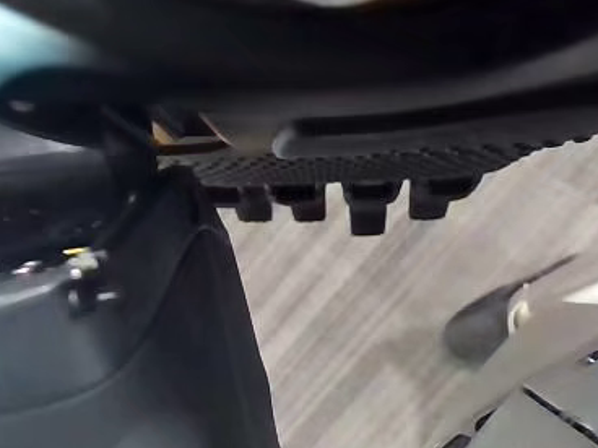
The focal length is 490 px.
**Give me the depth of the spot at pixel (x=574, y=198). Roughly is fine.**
approx. 59cm

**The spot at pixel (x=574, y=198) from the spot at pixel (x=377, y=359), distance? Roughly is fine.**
approx. 30cm

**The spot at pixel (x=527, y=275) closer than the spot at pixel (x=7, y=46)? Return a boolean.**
false

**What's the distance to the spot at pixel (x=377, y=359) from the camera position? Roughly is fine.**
approx. 63cm

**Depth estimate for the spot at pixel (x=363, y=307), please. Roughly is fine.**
approx. 65cm

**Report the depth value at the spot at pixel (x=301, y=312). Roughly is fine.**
approx. 67cm

